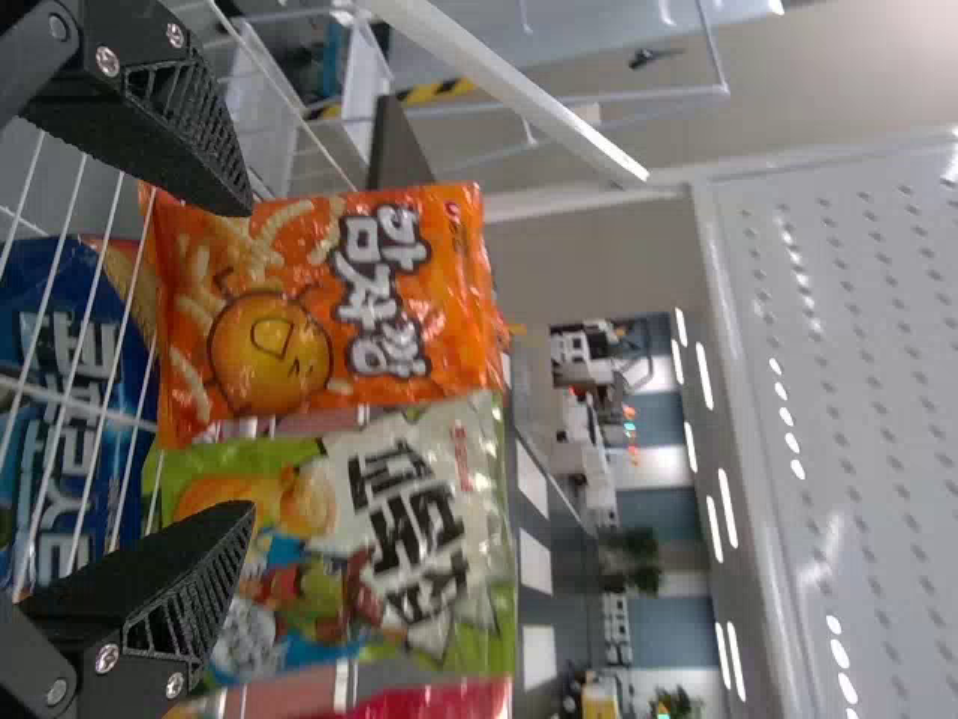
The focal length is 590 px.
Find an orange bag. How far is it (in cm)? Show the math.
Location: (345, 300)
Endpoints: (160, 319), (492, 304)
Apparent size = √((492 − 160)² + (319 − 304)²) = 332 px
Real size ≈ 21.3 cm
Depth = focal length × real size ÷ apparent size = 590 × 21.3 ÷ 332 = 37.9 cm
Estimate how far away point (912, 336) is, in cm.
35.0
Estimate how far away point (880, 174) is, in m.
0.388
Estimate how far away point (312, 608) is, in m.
0.323
